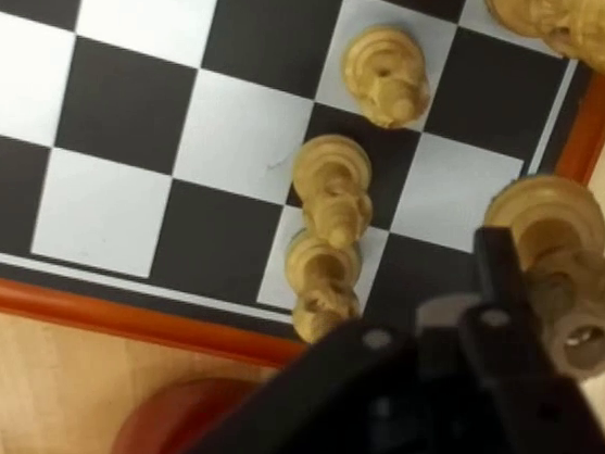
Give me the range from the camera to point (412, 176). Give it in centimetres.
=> 29.4 centimetres
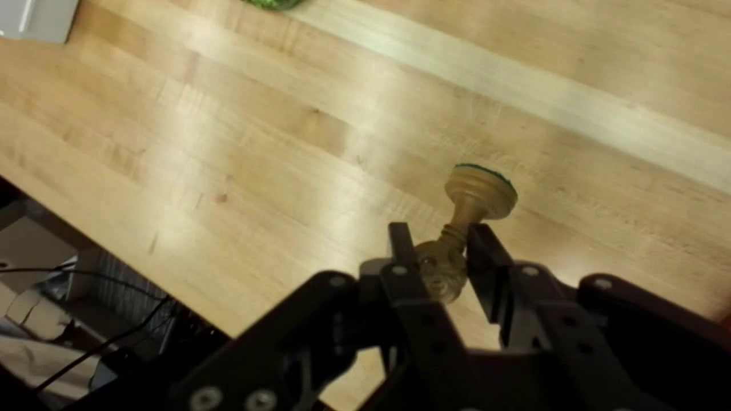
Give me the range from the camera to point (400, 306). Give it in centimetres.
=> 10.0 centimetres
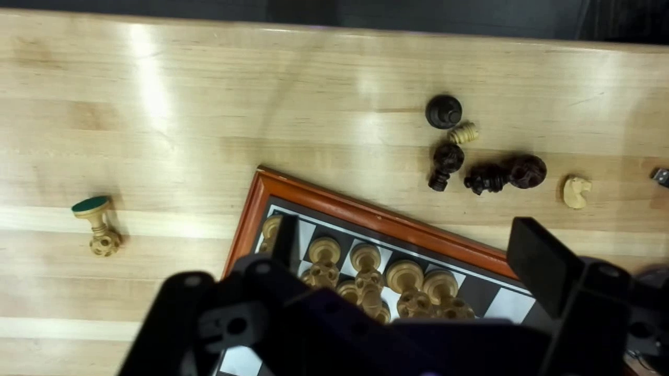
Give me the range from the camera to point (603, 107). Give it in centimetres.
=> 35.4 centimetres
